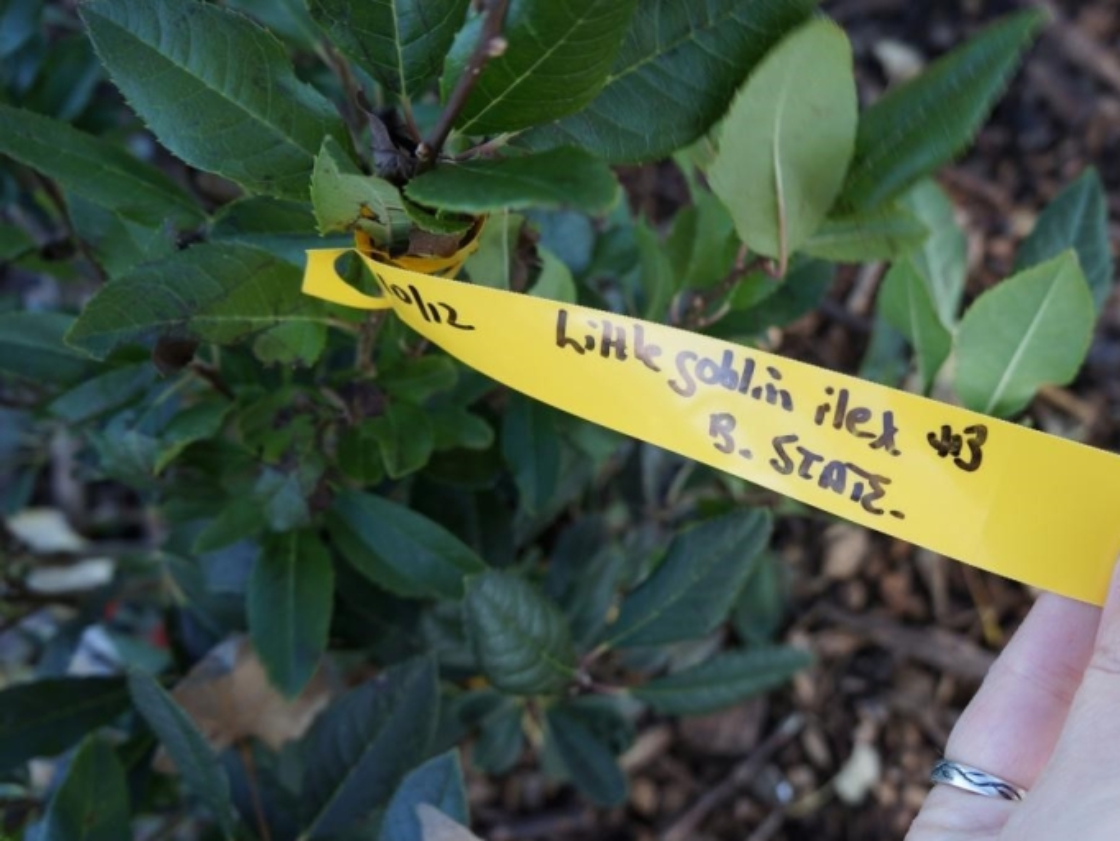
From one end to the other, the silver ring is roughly 0.022 meters.
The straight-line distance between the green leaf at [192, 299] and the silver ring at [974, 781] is 0.202 meters.
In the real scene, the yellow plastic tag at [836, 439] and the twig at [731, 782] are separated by 0.333 meters, point to point.
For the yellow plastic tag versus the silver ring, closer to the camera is the yellow plastic tag.
